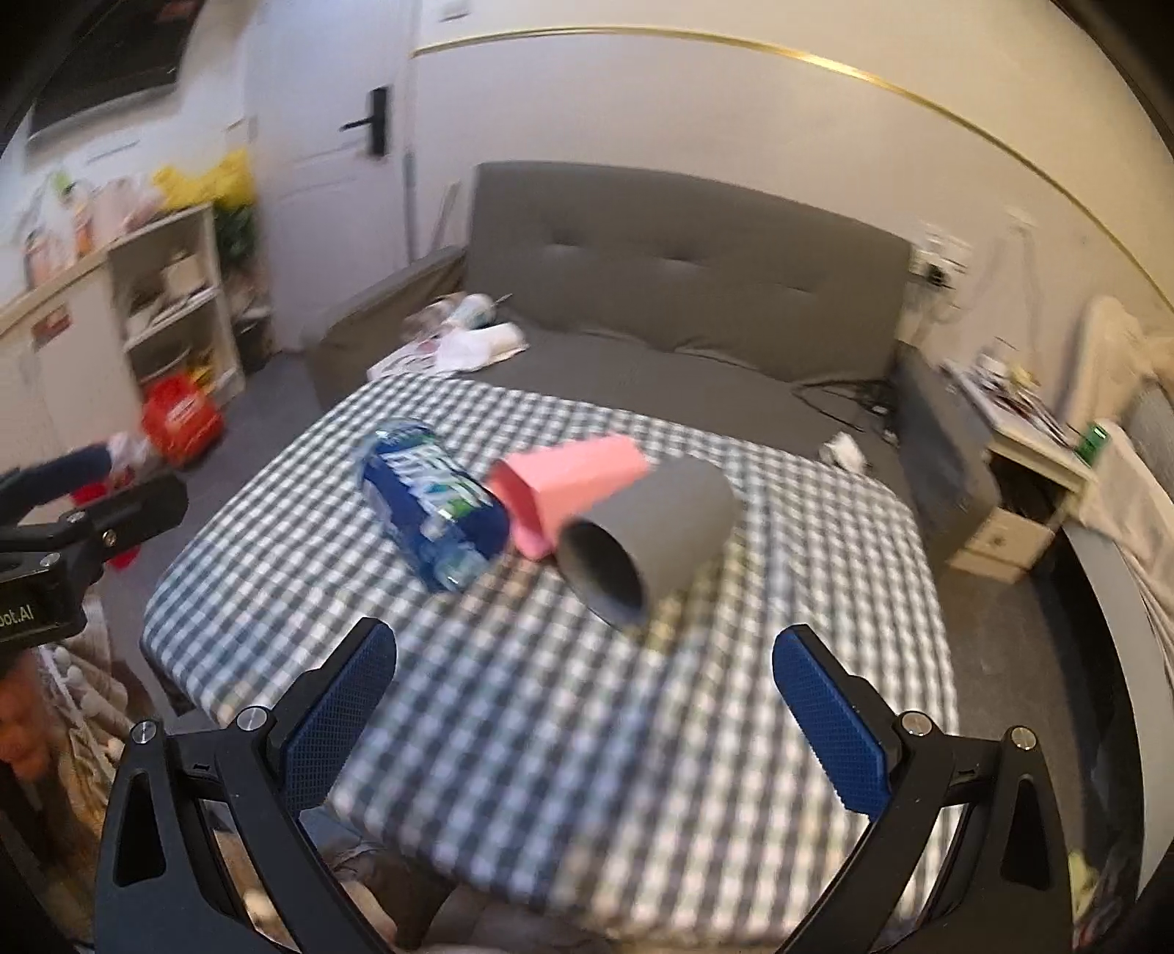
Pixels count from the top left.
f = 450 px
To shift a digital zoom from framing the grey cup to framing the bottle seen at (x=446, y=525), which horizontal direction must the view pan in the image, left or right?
left
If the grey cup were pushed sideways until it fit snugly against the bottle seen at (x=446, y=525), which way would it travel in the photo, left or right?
left
